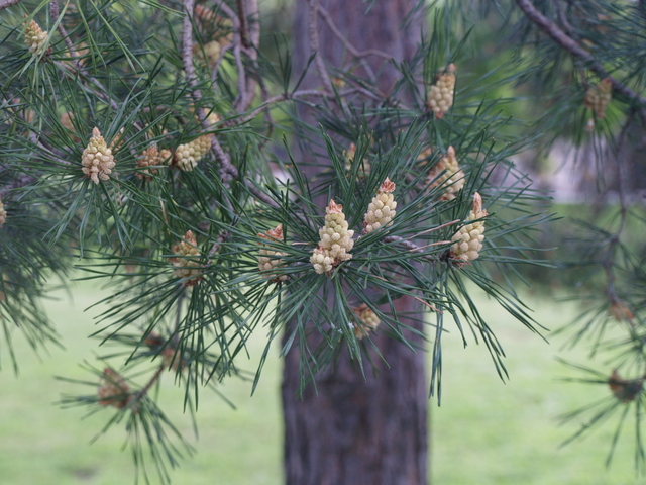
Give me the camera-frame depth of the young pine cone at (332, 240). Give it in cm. The young pine cone at (332, 240) sits about 35.8 centimetres away.
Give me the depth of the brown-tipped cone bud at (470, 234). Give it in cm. The brown-tipped cone bud at (470, 234) sits about 37.4 centimetres away.
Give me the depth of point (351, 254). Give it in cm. Point (351, 254) sits about 36.8 centimetres away.
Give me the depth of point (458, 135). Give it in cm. Point (458, 135) sits about 46.3 centimetres away.
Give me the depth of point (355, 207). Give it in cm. Point (355, 207) sits about 39.3 centimetres away.
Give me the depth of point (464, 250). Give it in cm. Point (464, 250) sits about 37.5 centimetres away.
